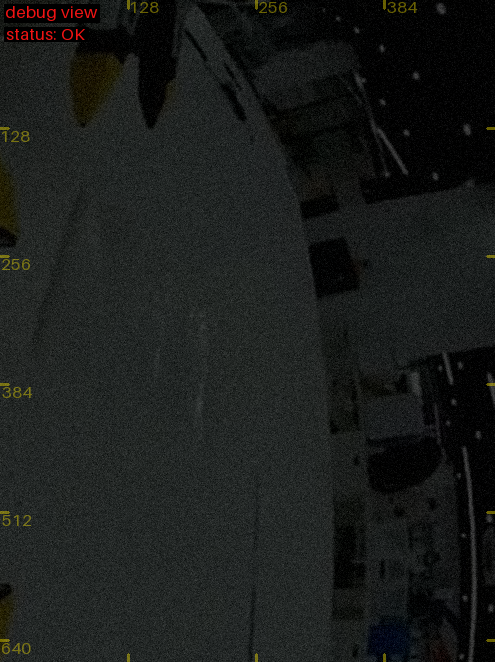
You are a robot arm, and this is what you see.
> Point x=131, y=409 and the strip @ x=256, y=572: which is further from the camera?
That would be the strip @ x=256, y=572.
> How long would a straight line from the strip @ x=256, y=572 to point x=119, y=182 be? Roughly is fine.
Roughly 51 cm in a straight line.
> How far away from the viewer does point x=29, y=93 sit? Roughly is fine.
I'd estimate 27 cm.
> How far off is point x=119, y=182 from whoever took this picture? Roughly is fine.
39 cm or so.
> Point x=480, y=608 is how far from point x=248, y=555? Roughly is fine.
That's roughly 601 cm.
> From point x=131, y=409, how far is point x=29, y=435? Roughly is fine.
Best guess: 11 cm.
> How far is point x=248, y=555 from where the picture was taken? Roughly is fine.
I'd say 46 cm.
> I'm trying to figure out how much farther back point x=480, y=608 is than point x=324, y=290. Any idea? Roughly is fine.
Approximately 112 cm.
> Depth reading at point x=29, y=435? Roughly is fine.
The depth is 21 cm.
